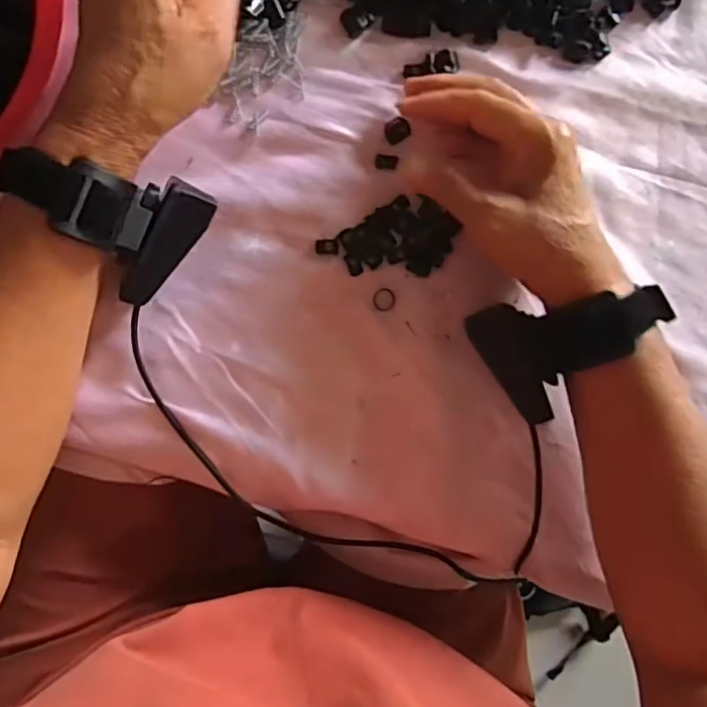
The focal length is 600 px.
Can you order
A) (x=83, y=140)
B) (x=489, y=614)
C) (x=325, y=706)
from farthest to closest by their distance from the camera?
(x=489, y=614)
(x=325, y=706)
(x=83, y=140)

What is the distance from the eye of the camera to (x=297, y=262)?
35.9 cm

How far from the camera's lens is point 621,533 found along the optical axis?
13.09 inches

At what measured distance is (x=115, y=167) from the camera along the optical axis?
28.0cm

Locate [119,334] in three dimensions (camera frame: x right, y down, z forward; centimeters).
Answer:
(-13.5, -1.1, 34.6)

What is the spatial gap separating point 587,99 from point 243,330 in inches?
10.17

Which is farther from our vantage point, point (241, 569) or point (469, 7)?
point (241, 569)

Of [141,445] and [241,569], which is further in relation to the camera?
[241,569]

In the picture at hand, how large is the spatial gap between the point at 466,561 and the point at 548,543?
2.11 inches

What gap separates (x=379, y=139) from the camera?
36.2 cm

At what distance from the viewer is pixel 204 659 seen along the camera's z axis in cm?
30.9

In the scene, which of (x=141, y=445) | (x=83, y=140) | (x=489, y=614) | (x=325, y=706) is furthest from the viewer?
(x=489, y=614)

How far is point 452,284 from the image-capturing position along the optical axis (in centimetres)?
36.7

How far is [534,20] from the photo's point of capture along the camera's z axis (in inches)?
14.30

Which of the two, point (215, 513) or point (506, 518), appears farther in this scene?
point (215, 513)

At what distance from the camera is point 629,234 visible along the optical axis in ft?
1.251

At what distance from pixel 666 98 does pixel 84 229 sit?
0.356m

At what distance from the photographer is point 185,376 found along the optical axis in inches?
13.82

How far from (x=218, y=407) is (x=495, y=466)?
0.172m

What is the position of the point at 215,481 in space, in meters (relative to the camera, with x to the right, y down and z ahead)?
(-0.083, 0.077, 0.359)

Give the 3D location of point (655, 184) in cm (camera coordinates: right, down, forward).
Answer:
(19.3, -10.8, 38.2)

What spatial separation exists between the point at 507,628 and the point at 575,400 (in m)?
0.192

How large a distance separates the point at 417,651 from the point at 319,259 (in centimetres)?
23.2
